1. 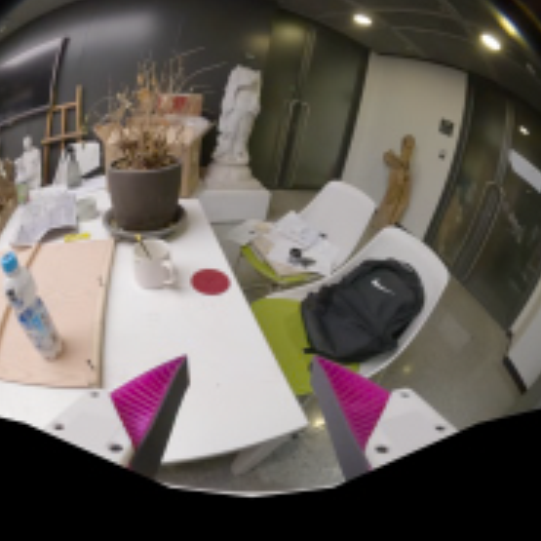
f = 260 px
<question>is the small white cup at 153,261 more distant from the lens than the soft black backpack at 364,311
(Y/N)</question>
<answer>N</answer>
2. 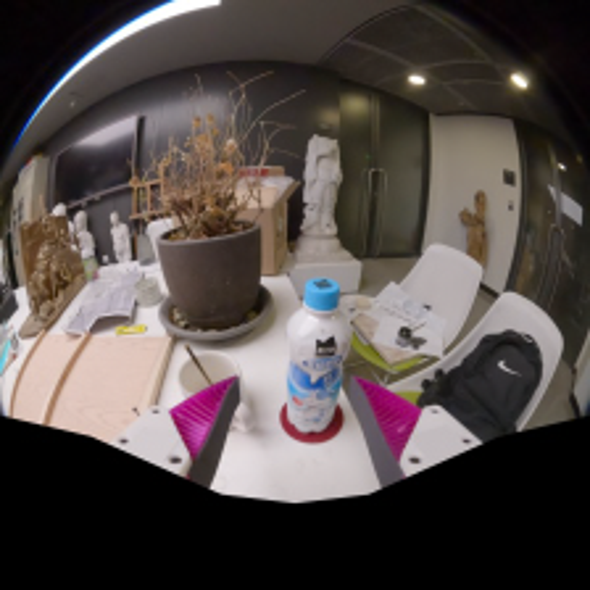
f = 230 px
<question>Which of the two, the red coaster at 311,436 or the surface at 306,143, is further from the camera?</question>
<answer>the surface at 306,143</answer>
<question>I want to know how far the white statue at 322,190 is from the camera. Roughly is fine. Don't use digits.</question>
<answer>two thousand four millimetres</answer>
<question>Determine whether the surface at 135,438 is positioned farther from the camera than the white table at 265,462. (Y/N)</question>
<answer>N</answer>
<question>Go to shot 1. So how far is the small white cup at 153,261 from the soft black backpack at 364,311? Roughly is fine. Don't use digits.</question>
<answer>six hundred seventy-four millimetres</answer>
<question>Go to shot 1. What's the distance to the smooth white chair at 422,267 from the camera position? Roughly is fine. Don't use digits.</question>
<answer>eight hundred fifty millimetres</answer>
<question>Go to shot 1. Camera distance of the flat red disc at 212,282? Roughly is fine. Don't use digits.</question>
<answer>five hundred eighty-eight millimetres</answer>
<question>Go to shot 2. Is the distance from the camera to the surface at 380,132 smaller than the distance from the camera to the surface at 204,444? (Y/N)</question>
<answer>N</answer>
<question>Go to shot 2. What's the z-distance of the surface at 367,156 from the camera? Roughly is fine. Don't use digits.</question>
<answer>two thousand six hundred seventy-seven millimetres</answer>
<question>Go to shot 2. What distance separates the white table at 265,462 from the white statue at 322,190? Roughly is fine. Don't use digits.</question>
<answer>two thousand one hundred forty-eight millimetres</answer>
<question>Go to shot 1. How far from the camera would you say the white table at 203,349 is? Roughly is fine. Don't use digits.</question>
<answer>four hundred thirty-seven millimetres</answer>
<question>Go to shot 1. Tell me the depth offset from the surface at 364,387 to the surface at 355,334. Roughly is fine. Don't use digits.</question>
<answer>seven hundred fourteen millimetres</answer>
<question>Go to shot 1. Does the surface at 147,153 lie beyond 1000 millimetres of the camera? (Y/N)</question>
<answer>N</answer>
